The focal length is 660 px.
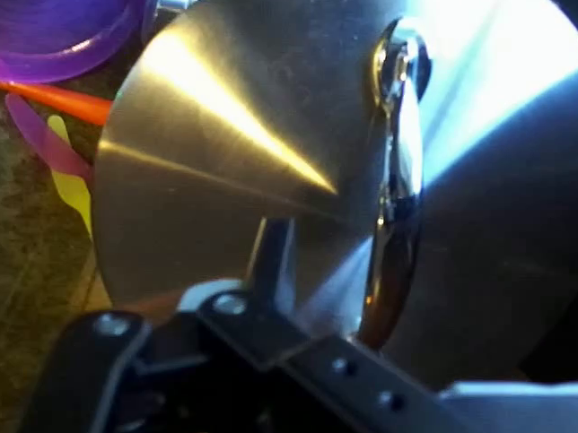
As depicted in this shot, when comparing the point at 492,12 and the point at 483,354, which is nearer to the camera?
the point at 492,12

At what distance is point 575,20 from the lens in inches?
12.38

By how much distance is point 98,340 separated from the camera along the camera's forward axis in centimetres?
10.8

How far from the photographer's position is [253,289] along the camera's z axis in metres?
0.126

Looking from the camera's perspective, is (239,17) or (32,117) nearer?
(239,17)

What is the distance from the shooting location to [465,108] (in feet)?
0.688

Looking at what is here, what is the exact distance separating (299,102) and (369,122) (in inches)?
0.91

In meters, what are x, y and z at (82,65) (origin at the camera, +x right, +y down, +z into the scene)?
(-0.153, -0.113, 0.500)

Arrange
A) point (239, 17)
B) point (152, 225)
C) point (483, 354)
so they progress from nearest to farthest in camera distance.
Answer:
point (239, 17) < point (152, 225) < point (483, 354)

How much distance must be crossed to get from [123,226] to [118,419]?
0.421 feet

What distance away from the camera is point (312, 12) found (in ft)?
0.634

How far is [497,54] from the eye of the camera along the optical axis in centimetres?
20.5

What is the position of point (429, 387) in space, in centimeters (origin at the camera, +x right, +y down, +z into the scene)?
(5.5, 6.7, 25.7)

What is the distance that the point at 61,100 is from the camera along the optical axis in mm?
521

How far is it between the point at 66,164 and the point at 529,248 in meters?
0.407

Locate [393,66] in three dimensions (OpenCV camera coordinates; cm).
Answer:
(3.2, -4.6, 19.6)

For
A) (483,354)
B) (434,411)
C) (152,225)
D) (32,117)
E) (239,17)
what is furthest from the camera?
(32,117)

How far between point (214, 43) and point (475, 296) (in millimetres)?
131

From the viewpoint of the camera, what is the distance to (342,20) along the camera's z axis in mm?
194

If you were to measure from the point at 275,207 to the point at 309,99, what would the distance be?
0.037m

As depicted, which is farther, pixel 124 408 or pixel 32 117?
pixel 32 117

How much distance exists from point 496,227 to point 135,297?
5.01 inches

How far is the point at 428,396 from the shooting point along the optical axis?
0.087 m
